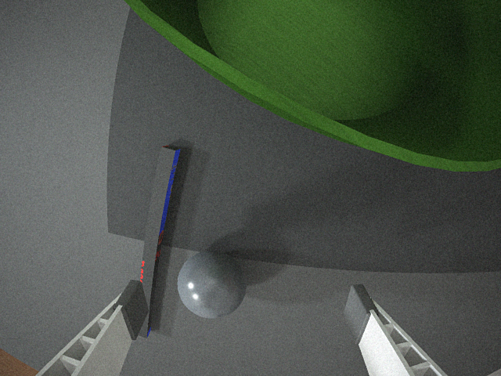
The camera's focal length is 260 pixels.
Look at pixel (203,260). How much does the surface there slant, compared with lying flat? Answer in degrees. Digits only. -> 77
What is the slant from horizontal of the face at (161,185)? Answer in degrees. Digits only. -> 0
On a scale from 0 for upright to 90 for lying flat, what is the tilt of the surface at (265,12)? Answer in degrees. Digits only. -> 90
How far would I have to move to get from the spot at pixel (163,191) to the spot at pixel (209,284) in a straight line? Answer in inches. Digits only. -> 2.2
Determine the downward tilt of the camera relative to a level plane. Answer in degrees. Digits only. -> 76
